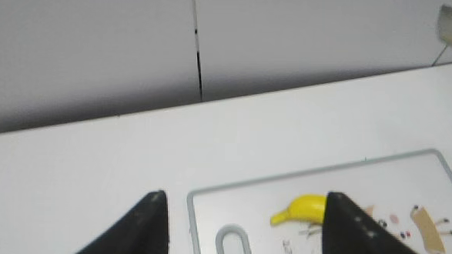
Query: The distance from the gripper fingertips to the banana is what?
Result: 358 millimeters
